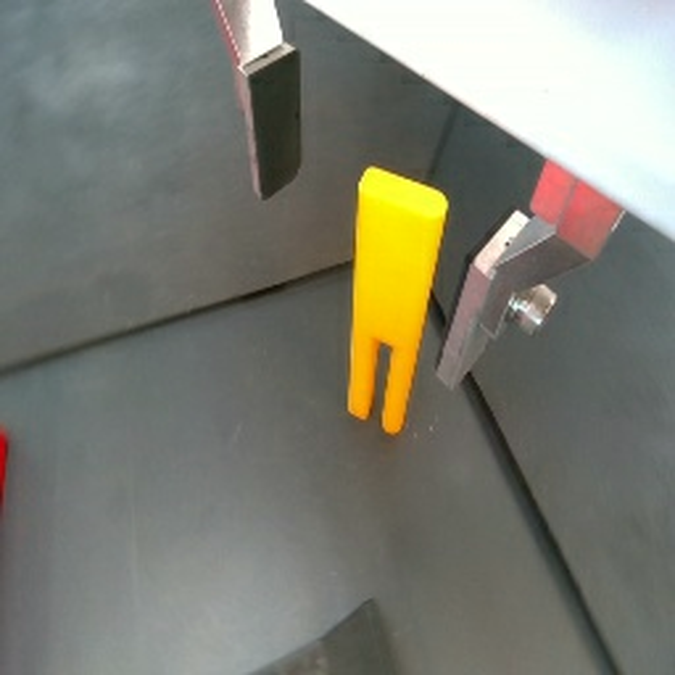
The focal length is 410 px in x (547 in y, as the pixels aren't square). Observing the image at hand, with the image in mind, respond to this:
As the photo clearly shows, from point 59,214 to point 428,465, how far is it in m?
0.304

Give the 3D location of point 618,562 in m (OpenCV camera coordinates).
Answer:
(0.160, 0.093, 0.227)

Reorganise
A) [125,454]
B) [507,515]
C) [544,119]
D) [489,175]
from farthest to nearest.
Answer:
1. [489,175]
2. [125,454]
3. [507,515]
4. [544,119]

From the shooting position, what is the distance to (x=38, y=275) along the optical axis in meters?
0.309

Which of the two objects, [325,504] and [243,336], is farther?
[243,336]

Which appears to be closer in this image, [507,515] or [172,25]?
[507,515]

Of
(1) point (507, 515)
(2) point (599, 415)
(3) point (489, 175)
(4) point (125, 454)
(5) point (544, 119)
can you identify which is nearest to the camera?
(5) point (544, 119)

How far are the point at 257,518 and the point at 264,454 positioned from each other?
0.034 m

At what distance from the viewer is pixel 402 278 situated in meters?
0.203

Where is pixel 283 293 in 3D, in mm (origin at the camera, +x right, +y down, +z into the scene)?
(-40, -30, 356)

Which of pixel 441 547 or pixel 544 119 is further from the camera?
pixel 441 547

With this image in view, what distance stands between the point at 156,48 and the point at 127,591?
0.285 m

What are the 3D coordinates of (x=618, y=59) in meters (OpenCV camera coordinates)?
(0.046, -0.033, 0.065)

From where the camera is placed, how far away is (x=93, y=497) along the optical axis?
27.4cm

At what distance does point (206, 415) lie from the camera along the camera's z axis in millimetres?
302

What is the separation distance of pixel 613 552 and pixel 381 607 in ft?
0.435

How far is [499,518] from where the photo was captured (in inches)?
10.50

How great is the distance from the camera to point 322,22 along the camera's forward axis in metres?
0.331

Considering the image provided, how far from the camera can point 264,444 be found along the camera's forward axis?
292 mm

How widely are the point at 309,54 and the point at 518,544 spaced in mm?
311

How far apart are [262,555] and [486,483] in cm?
15.2

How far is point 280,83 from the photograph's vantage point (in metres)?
0.121

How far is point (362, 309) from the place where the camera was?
230 millimetres
